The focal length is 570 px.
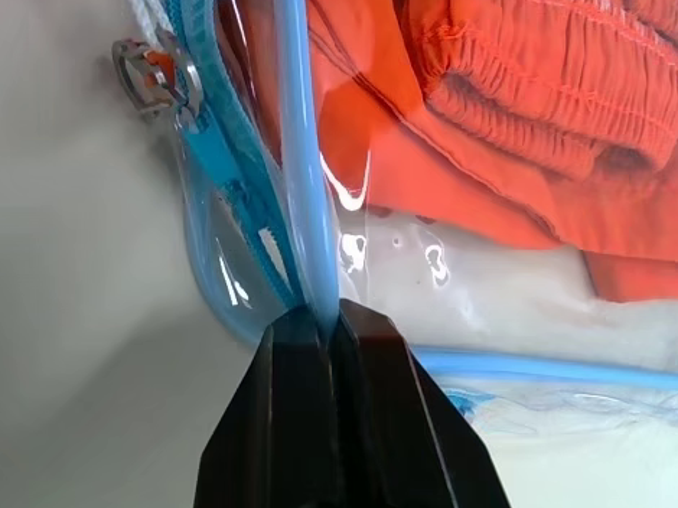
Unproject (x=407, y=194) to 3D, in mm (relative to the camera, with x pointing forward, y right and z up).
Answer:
(119, 14, 12)

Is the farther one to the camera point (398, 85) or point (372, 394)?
point (398, 85)

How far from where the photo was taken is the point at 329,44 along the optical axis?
0.329 feet

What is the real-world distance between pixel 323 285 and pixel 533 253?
0.272ft

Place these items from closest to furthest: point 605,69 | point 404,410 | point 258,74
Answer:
point 404,410 → point 258,74 → point 605,69

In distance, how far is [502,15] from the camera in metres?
0.119

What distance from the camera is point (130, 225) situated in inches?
4.18

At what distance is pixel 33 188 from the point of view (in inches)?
3.85

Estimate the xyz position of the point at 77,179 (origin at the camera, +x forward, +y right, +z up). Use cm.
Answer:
(10.1, -4.8, 1.4)

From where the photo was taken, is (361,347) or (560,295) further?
(560,295)

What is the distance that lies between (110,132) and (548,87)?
0.091 m

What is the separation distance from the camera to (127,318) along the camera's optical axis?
10.7 centimetres

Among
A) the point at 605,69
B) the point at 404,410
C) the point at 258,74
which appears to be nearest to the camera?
the point at 404,410

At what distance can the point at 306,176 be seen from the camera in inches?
3.40

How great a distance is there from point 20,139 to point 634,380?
16.4cm

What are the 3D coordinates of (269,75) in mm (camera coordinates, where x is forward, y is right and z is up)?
(92, -11, 28)

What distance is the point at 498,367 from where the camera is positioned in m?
0.137

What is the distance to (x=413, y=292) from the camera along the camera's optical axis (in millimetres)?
131

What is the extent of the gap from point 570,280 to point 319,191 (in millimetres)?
97

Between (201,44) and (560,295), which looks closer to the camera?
(201,44)

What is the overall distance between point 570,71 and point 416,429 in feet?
0.316

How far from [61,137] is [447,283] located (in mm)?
89

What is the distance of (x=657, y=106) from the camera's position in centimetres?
14.3
